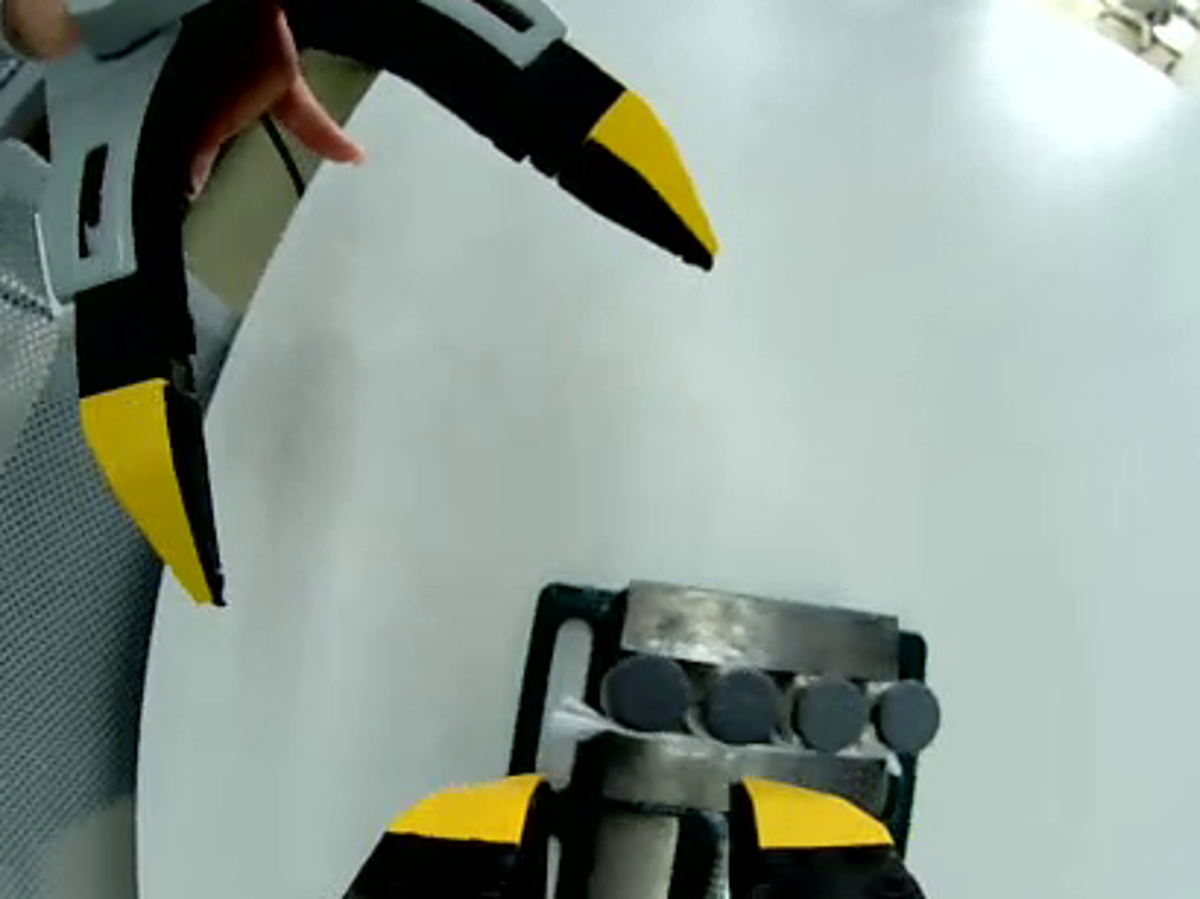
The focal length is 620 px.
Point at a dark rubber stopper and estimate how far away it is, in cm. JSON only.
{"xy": [741, 710], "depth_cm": 14.0}
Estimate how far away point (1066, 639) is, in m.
0.21
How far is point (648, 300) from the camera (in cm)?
25.2
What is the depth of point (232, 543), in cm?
21.3
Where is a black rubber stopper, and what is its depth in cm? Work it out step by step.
Pixel: (642, 689)
Edges: (601, 694), (689, 694)
Apparent span = 689 - 601 = 88 px
Actual span ~ 2.1 cm
Distance from the camera = focal length * actual span / apparent span = 620 * 2.1 / 88 = 14.8 cm
